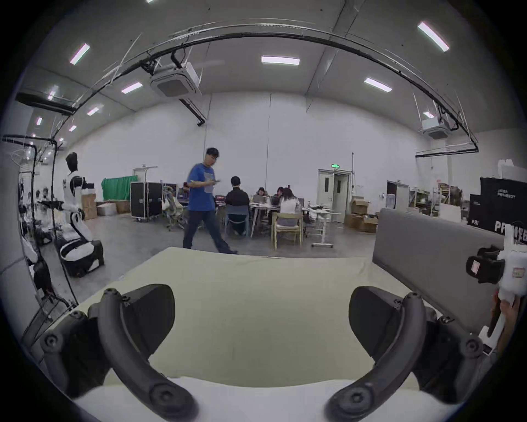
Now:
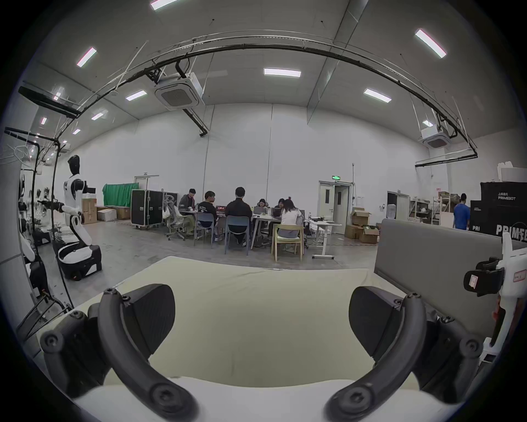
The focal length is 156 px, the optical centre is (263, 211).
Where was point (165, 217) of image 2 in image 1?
[164, 208]
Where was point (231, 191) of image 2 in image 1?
[228, 181]
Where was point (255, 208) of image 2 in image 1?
[254, 197]
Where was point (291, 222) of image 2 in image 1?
[290, 211]
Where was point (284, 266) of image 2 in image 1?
[283, 254]
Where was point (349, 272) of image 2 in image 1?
[347, 261]
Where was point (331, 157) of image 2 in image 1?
[330, 145]
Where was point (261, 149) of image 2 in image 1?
[260, 138]
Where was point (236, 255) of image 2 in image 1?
[235, 243]
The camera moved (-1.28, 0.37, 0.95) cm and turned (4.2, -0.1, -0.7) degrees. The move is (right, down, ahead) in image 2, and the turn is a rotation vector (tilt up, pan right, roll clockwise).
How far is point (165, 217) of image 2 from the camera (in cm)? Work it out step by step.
Same point in image 1: (164, 208)
Lens distortion: too large to triangulate
Depth: about 337.2 cm
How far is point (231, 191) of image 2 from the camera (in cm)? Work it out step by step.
Same point in image 1: (228, 181)
Lens distortion: small
Corrected for the turn = (228, 181) rotated by (-4.2, 0.1, 0.7) degrees = (229, 192)
Parallax in x = 229 - 231 = -2 px, too small to triangulate
Depth: about 600.0 cm
